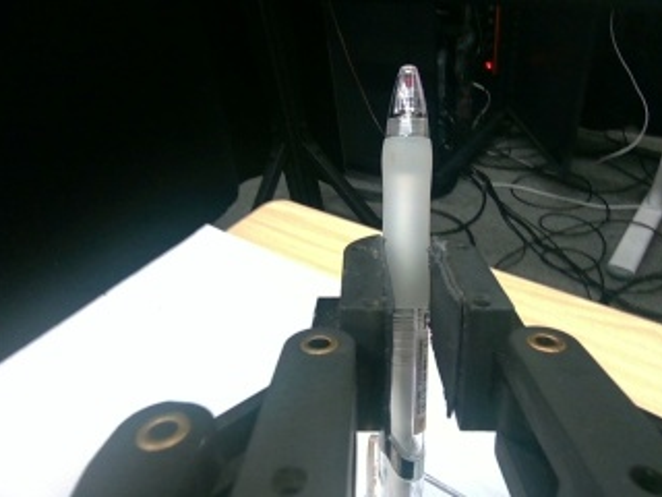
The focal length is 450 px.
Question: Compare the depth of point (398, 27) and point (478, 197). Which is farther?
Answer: point (478, 197)

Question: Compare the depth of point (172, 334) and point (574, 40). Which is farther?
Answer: point (574, 40)

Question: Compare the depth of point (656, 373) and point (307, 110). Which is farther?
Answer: point (307, 110)

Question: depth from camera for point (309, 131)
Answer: 1.39 m

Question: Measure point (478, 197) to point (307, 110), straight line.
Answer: 0.66 m

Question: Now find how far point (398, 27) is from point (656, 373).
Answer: 1.18 m

